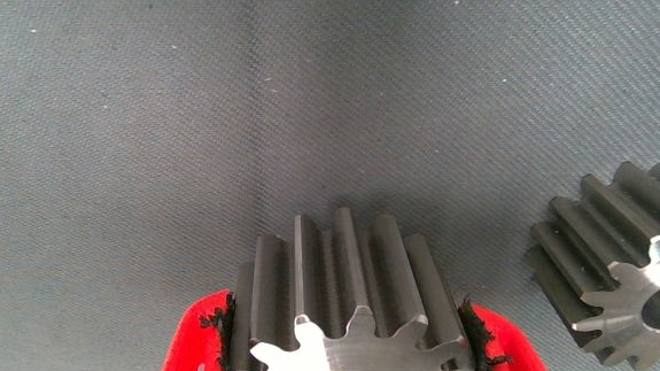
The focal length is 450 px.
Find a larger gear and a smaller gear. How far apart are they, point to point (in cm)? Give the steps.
Larger gear: pixel (347, 315), depth ≈ 7.6 cm
Smaller gear: pixel (595, 257), depth ≈ 9.4 cm
Offset in the image plane ≈ 5.5 cm
Depth offset = 9.4 − 7.6 = 1.8 cm
Total distance = √(offset in the image plane² + depth offset²) = √(5.5² + 1.8²) = 5.8 cm
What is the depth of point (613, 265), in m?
0.089
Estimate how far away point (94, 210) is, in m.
0.110
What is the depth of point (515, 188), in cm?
10.7
